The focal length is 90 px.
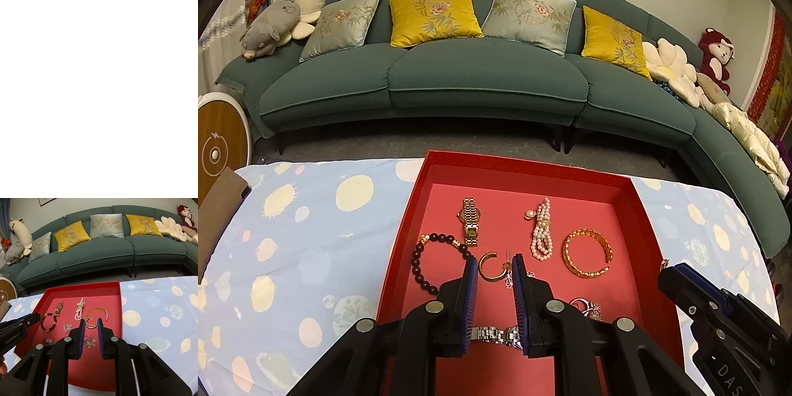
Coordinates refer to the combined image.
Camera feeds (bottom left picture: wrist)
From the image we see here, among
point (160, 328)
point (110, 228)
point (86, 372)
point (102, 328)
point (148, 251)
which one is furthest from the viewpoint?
point (110, 228)

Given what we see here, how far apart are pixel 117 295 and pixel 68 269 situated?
26.53 inches

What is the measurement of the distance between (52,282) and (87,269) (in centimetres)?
69.0

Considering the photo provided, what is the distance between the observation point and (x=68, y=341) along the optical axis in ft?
0.234

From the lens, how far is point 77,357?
63 mm

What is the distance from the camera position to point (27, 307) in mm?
317

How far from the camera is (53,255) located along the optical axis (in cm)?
88.4

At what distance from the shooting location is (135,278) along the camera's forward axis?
932mm

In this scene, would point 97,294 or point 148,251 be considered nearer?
point 97,294

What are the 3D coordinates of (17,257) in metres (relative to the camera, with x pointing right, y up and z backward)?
(-1.077, 0.542, -0.806)

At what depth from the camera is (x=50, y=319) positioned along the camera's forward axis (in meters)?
0.249

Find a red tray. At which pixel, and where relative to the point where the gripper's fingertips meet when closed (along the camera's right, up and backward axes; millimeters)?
(81, 288), offset (-41, 60, -142)

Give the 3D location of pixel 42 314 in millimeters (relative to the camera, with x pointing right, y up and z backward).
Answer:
(-178, -55, -254)

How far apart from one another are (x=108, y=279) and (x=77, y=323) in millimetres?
833

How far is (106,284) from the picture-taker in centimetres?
25.2

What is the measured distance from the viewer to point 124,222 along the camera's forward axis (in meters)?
0.899

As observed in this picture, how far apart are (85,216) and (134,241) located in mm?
848

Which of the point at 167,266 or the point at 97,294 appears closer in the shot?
the point at 97,294
